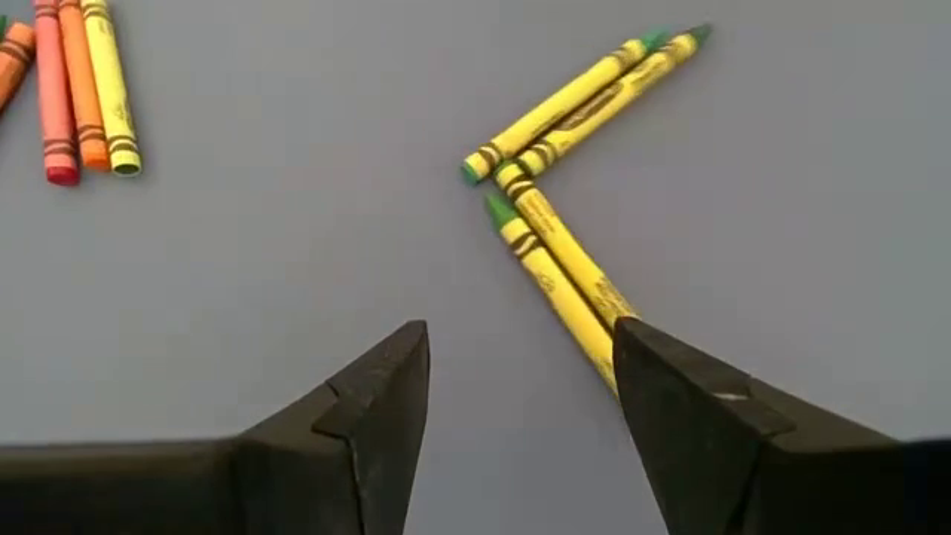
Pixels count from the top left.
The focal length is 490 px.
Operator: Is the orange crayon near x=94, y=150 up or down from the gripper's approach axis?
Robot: up
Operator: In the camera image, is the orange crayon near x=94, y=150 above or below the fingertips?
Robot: Above.
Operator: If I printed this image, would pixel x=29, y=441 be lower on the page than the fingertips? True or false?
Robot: True.
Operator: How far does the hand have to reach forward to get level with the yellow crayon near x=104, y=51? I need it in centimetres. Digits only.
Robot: 9.8
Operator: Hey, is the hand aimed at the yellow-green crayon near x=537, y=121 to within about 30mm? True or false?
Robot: False.
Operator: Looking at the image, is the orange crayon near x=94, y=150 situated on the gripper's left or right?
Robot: left
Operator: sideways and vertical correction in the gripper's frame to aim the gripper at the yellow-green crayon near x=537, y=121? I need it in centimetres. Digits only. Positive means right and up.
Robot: (1.0, 4.3)
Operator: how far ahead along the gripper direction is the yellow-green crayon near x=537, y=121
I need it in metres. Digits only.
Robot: 0.076
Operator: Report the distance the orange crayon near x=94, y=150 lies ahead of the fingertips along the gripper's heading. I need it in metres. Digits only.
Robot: 0.074
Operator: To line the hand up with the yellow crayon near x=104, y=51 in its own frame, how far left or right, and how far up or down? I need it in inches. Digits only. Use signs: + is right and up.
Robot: (-5.8, 2.6)
